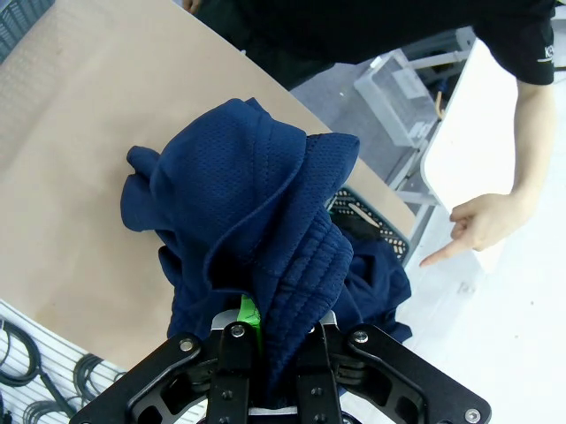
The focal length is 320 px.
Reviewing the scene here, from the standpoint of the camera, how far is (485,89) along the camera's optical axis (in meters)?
0.880

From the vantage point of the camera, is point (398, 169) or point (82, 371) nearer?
point (82, 371)

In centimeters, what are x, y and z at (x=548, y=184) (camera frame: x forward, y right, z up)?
(137.8, 151.8, 20.2)

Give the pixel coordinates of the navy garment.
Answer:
(247, 238)

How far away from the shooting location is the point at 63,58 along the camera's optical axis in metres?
0.385

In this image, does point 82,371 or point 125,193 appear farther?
point 82,371

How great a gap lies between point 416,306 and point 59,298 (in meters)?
1.745

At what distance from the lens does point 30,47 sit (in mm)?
351

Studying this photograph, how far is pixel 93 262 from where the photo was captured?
456 millimetres

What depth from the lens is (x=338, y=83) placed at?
1.644 m

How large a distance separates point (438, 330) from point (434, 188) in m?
1.063

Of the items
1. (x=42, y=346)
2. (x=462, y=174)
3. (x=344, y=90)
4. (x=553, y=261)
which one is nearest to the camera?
(x=42, y=346)

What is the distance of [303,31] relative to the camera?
54.8 centimetres

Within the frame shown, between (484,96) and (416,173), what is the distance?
1142 millimetres

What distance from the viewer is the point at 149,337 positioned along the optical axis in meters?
0.510

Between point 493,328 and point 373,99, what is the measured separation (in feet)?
4.516

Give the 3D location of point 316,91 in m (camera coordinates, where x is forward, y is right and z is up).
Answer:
(1.587, 0.172, 0.670)

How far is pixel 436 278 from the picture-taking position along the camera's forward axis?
1.703 m
